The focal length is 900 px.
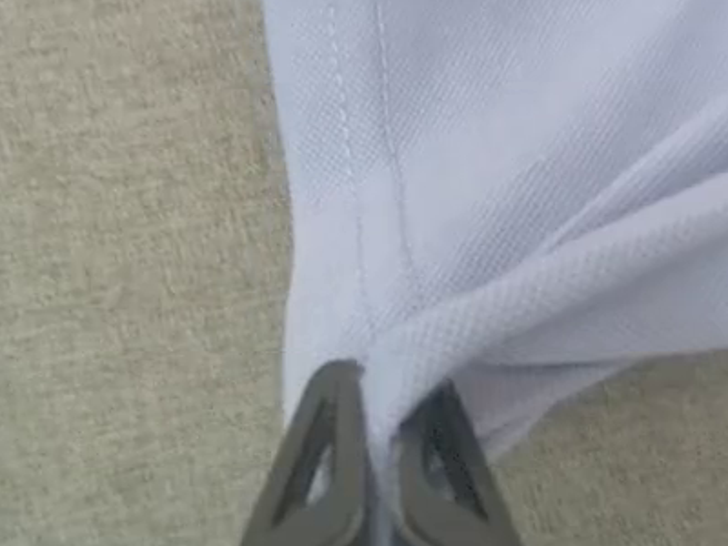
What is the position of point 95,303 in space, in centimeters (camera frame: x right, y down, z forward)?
(-4.5, 0.5, 15.1)

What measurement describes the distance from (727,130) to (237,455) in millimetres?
94

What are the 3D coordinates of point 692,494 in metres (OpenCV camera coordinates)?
(0.055, 0.037, 0.149)

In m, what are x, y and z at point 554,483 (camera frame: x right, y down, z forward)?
(0.031, 0.035, 0.147)

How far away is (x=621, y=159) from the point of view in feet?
0.46

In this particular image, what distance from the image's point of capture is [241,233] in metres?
0.15

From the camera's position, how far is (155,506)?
144mm

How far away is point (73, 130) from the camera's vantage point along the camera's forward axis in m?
0.16

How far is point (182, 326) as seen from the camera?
15.1 cm

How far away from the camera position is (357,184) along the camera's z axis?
147 millimetres

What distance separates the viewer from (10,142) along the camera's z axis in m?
0.16

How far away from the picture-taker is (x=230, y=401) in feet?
0.48

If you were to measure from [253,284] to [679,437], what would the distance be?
3.01 inches

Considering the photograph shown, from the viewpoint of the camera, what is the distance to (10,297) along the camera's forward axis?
152 millimetres
